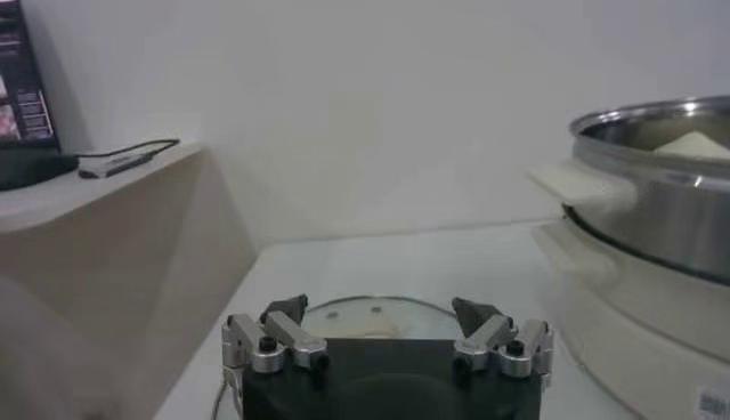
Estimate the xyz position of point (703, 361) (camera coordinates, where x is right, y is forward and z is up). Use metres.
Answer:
(0.221, 0.244, -0.098)

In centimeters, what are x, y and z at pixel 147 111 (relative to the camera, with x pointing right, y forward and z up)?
(-36.7, 62.3, 16.7)

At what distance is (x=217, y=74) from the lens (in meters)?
0.59

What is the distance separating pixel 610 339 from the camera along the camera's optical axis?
0.994ft

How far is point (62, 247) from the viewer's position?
0.73 m

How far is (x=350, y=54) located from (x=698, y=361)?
20.88 inches

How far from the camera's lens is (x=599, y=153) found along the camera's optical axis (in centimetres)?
27.5

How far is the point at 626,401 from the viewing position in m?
0.30

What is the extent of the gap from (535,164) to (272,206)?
0.46 metres

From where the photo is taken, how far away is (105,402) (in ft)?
2.89

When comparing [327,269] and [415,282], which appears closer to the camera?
[415,282]

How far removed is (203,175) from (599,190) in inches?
23.76

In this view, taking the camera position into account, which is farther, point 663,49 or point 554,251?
point 663,49

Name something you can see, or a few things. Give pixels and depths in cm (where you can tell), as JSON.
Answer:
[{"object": "cover", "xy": [376, 315]}, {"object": "steamer", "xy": [662, 194], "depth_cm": 23.1}]

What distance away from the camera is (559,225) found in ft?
1.12

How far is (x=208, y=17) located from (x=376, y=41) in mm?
259

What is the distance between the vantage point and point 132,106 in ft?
2.04

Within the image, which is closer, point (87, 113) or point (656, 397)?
point (656, 397)
